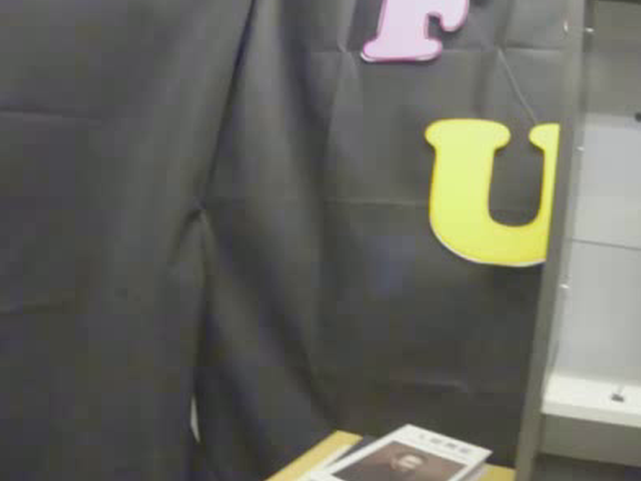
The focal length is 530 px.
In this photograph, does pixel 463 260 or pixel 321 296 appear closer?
pixel 463 260

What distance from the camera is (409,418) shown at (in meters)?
1.022

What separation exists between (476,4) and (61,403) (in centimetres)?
130.1

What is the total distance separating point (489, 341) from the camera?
94.9 cm

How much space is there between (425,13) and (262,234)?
688 mm

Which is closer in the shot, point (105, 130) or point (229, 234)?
point (105, 130)

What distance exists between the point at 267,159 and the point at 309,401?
624 millimetres

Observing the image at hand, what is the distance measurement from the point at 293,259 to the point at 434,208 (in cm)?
32.6

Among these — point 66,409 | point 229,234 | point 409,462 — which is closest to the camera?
point 409,462

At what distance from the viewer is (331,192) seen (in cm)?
113.3

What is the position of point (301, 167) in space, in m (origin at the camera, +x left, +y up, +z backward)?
(0.047, 0.184, -1.161)

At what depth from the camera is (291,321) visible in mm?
1135

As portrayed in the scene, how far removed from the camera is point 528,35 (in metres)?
1.008

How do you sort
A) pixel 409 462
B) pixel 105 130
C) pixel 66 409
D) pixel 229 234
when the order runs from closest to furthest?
pixel 409 462
pixel 66 409
pixel 105 130
pixel 229 234

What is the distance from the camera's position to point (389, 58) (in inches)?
44.83

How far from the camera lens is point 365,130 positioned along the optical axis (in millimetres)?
1125

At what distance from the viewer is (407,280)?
103.3 cm

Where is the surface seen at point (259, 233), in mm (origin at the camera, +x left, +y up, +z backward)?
(138, 21, -1166)

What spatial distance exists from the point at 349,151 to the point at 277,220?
0.746ft

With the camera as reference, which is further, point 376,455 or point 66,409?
point 66,409

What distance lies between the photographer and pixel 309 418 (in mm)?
1124

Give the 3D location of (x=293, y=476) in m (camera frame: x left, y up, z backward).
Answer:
(0.071, -0.486, -0.879)

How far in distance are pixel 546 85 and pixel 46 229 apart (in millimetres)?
1045
